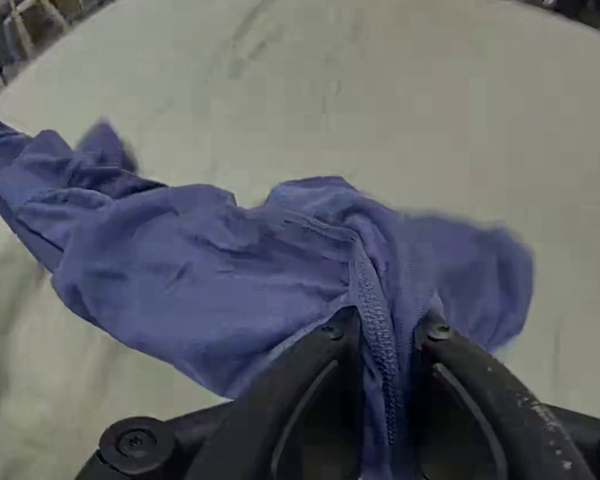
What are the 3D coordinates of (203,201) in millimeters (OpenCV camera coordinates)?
(-62, -22, 204)

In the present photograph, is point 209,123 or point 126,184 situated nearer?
point 126,184

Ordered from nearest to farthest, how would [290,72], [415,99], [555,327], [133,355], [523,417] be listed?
[523,417] < [555,327] < [133,355] < [415,99] < [290,72]

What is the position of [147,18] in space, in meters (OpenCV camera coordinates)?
(-0.337, -0.402, 0.515)

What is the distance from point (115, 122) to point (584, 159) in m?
0.53

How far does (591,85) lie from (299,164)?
0.41 m

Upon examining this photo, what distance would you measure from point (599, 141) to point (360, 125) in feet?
0.88

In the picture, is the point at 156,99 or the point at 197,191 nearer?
the point at 197,191

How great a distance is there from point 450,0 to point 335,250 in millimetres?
560

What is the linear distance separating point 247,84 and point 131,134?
0.14 metres

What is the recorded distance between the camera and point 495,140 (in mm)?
256

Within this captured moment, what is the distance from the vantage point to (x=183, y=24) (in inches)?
18.30

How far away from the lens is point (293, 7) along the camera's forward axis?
0.45 m

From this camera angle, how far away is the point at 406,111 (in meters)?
0.29

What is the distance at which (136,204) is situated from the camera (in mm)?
196

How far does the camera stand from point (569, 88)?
0.917 ft

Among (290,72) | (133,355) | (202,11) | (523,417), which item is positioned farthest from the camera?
(202,11)

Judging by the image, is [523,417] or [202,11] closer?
[523,417]

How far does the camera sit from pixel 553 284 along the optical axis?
0.18 metres

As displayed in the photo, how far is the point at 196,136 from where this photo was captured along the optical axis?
1.019 feet

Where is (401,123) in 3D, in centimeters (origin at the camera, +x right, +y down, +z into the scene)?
(9.3, -10.9, 28.1)

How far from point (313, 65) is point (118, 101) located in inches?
10.33

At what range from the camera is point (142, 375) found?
20.7 cm
